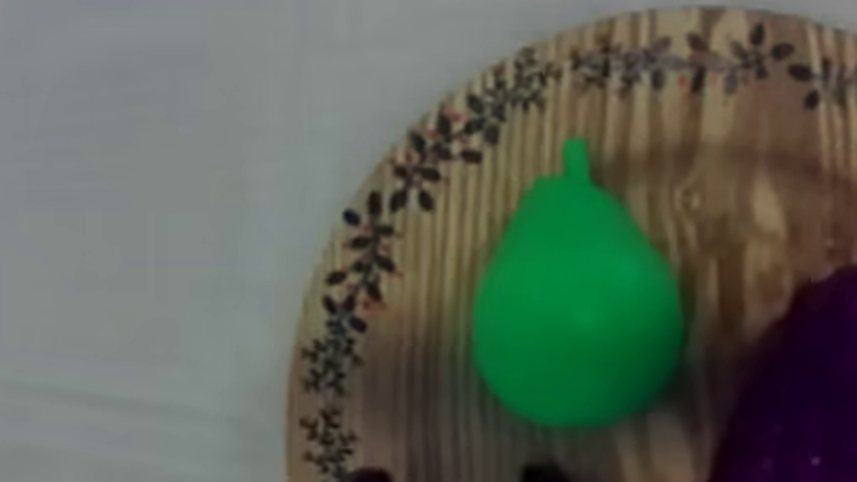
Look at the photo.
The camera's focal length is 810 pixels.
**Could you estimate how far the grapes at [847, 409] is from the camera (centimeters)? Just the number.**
23.4

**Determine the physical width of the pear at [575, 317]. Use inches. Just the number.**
2.7

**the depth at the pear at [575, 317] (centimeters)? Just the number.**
24.4

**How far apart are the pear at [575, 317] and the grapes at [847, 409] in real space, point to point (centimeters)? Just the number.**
9.4

